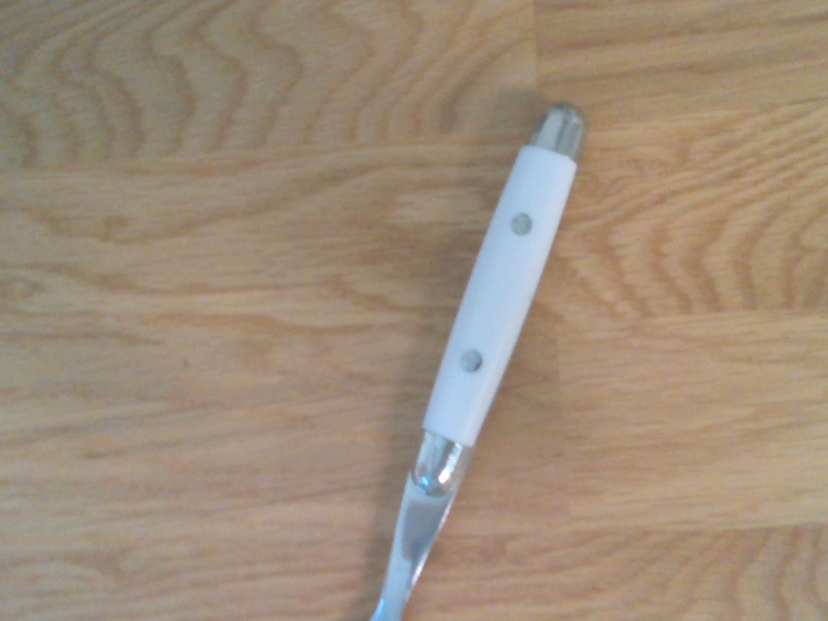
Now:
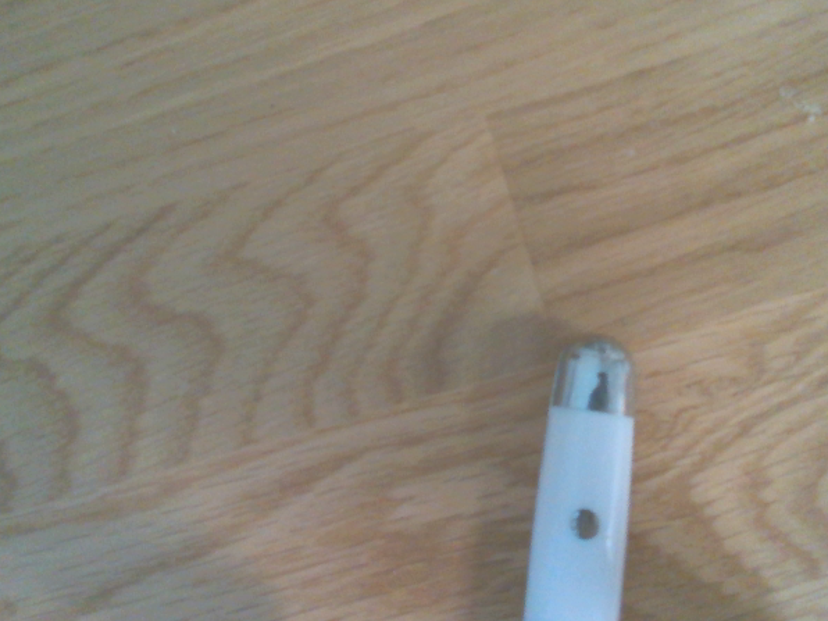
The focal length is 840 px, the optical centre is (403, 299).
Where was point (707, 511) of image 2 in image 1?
[618, 252]
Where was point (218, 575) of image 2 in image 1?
[267, 228]
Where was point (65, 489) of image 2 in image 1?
[177, 150]
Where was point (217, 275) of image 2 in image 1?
[309, 23]
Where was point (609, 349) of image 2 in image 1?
[573, 114]
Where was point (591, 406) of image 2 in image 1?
[549, 147]
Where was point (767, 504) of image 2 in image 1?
[663, 255]
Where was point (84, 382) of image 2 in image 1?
[203, 80]
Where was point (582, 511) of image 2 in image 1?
[523, 215]
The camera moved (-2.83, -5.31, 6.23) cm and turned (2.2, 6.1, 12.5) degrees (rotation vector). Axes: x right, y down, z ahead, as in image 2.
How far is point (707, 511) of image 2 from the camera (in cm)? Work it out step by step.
Same point in image 1: (618, 252)
Lens distortion: small
Corrected for the turn = (618, 252) rotated by (-2.2, -6.1, -12.5) degrees = (514, 250)
Disparity in y = 250 - 511 = -261 px
Pixels from centre = 250 - 299 = -49 px
Depth = (focal length · move down - pixels from centre · move ahead) / disparity = (840 · (-5.31) - (-49) · 6.23) / (-261) = (-4460.4 - (-305.27)) / (-261) = -4155.13 / (-261) = 15.9 cm
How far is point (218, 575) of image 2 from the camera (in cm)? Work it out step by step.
Same point in image 1: (267, 228)
Lens distortion: small
Corrected for the turn = (267, 228) rotated by (-2.2, -6.1, -12.5) degrees = (165, 300)
Disparity in y = 300 - 575 = -275 px
Pixels from centre = 300 - 299 = 1 px
Depth = (focal length · move down - pixels from centre · move ahead) / disparity = (840 · (-5.31) - 1 · 6.23) / (-275) = (-4460.4 - 6.23) / (-275) = -4466.63 / (-275) = 16.2 cm
